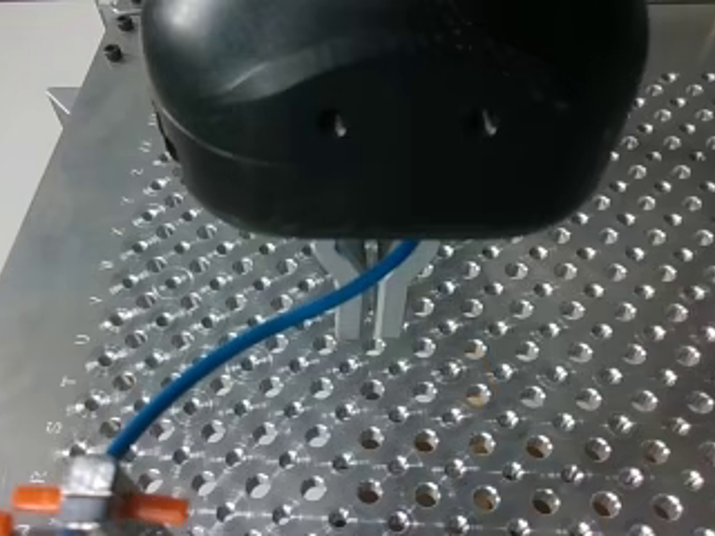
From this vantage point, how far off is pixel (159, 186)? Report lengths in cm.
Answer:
33.9 centimeters
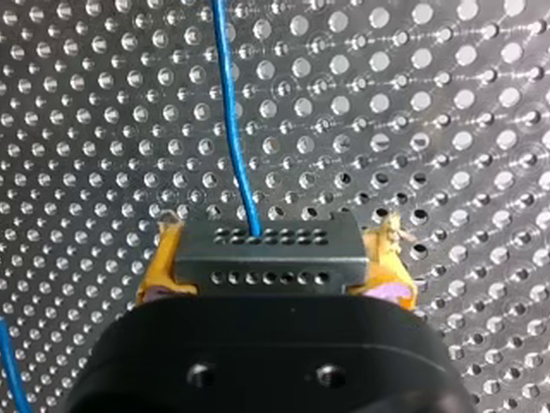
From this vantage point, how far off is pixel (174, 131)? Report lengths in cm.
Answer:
30.8 centimeters
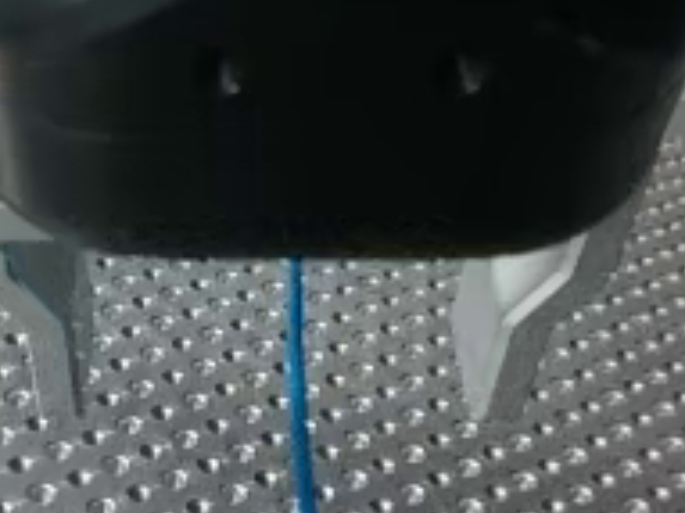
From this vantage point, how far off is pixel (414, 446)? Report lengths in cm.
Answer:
39.9 centimeters
